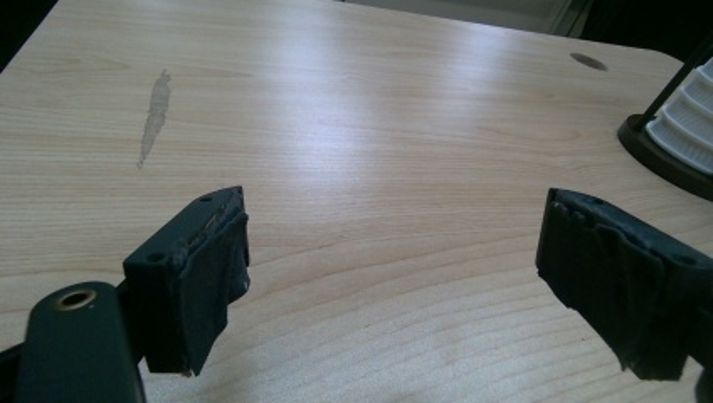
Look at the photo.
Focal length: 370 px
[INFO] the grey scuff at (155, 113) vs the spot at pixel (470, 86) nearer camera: The grey scuff at (155, 113).
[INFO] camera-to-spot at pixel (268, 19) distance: 324 mm.
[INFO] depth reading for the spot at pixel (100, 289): 62 mm.
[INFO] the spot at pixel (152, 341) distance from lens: 65 mm.
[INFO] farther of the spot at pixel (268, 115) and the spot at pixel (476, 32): The spot at pixel (476, 32).
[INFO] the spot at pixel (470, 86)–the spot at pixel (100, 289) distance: 310 mm.
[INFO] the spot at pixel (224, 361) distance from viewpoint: 112 mm.
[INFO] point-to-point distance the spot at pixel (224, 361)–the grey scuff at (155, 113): 142 mm.
